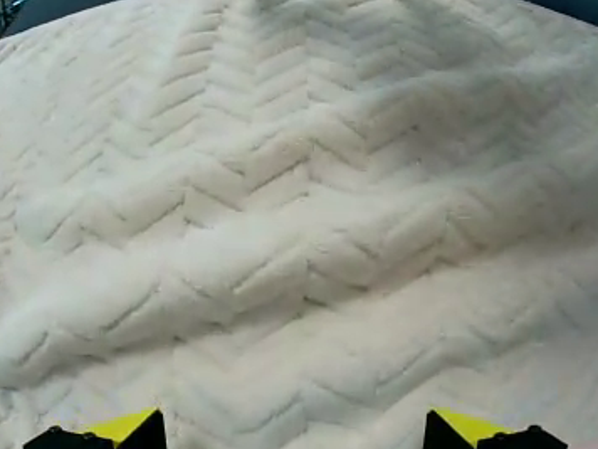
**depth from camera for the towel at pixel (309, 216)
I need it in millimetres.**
About 138 millimetres from the camera.

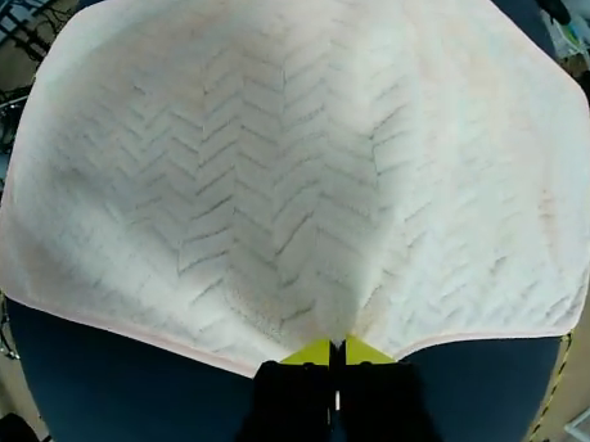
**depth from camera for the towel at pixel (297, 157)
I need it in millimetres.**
About 173 millimetres from the camera.

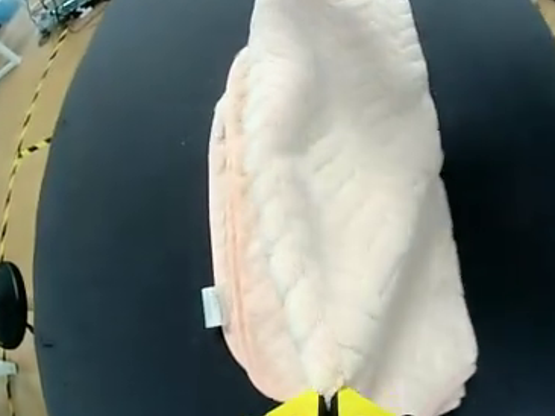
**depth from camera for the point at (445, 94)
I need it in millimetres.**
About 267 millimetres from the camera.

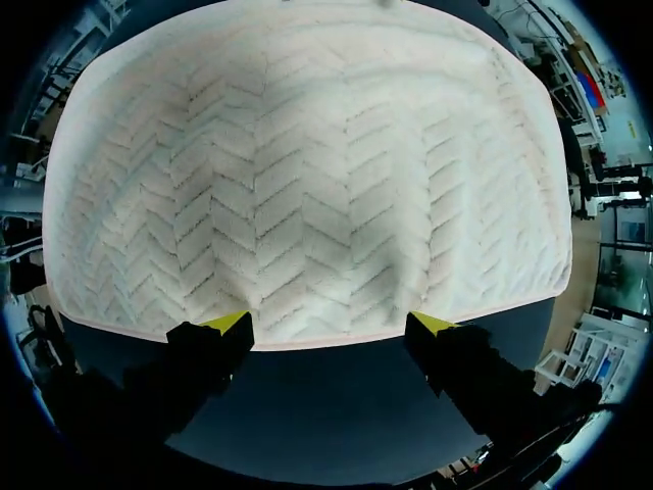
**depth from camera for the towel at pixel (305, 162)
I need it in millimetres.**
About 110 millimetres from the camera.

